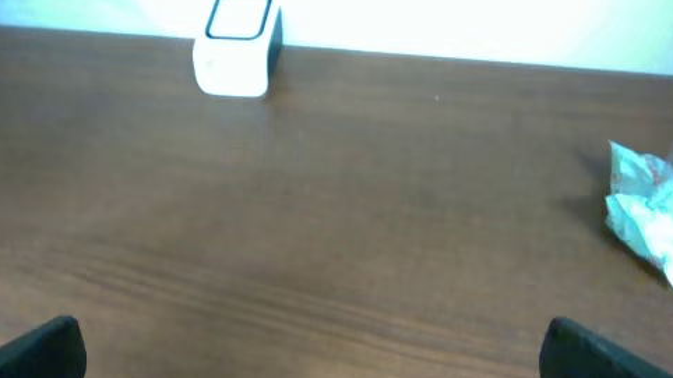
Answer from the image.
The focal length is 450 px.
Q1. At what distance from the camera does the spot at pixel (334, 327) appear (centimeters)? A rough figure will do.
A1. 34

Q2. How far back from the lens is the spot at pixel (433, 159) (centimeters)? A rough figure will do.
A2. 47

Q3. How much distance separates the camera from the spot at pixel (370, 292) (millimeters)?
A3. 356

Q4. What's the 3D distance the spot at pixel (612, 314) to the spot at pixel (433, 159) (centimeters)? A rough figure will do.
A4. 20

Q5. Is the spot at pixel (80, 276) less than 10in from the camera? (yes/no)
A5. no

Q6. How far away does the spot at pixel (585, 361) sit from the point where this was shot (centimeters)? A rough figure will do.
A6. 8

